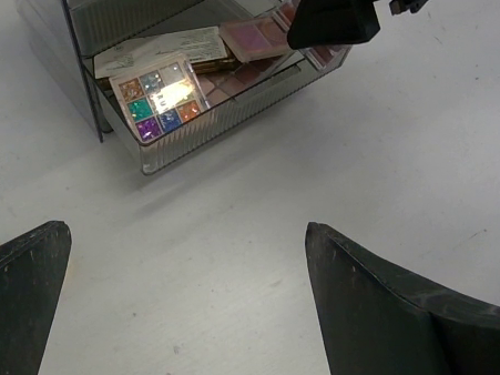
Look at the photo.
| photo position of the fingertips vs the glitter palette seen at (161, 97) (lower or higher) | Lower |
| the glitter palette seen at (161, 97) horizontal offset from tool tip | Left: 31 mm |
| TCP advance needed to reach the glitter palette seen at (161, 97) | 215 mm |
